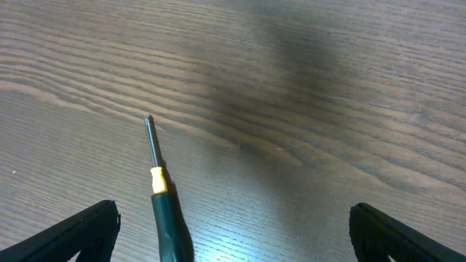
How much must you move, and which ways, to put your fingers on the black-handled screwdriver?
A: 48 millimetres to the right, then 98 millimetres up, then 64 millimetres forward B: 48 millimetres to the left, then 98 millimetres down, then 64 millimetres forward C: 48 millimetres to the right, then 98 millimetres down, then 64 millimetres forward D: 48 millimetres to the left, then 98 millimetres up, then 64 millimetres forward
B
